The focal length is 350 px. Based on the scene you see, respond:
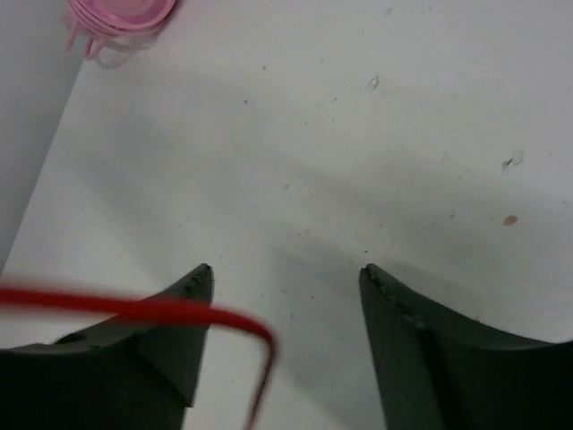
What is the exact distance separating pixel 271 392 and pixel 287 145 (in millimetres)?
157

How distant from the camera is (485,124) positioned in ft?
0.554

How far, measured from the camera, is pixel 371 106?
0.208 meters

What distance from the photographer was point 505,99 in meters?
0.166

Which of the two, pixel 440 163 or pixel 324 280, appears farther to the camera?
pixel 324 280

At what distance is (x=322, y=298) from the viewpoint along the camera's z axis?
20.3cm

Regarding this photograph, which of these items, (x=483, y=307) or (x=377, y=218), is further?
(x=377, y=218)

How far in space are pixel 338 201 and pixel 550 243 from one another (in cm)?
10.4

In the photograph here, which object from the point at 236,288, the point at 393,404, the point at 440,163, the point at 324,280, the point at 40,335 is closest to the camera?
the point at 393,404

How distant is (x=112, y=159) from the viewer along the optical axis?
15.17 inches

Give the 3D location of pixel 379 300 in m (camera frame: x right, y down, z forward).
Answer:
(0.030, 0.028, 0.118)

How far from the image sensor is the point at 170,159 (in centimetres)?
31.8

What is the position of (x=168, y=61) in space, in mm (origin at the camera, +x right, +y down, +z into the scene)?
(-124, -158, 354)

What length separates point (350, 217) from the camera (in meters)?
0.202

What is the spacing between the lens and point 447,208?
0.565 ft

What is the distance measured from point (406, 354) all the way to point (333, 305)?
108mm

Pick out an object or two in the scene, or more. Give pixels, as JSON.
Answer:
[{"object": "cord", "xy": [179, 310]}]

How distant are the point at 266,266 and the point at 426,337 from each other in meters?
0.160
